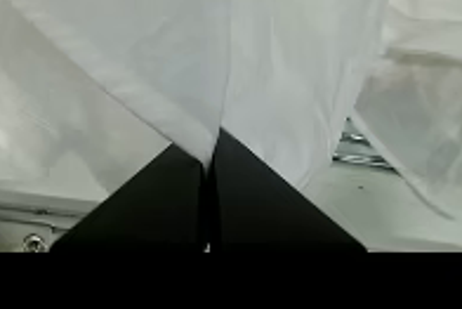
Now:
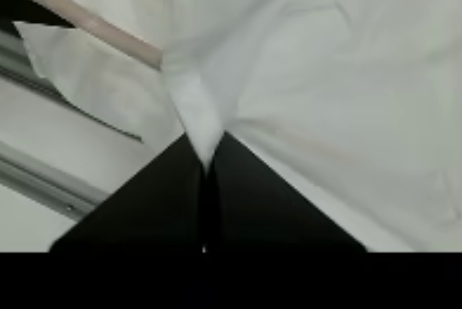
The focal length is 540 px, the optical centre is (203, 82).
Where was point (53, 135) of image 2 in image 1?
out of view
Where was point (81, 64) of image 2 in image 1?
out of view
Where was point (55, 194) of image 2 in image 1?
out of view
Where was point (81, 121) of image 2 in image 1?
out of view
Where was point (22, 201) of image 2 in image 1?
out of view
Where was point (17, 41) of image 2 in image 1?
out of view
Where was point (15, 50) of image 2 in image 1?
out of view
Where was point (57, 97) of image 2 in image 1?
out of view
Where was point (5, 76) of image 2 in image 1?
out of view
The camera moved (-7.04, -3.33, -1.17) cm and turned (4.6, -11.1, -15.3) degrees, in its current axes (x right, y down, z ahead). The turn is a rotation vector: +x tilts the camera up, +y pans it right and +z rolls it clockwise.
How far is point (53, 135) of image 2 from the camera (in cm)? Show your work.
Match in image 1: out of view, so can't triangulate
Depth: about 55.5 cm
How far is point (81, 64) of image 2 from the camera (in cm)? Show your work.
Match in image 1: out of view, so can't triangulate
Depth: about 53.2 cm
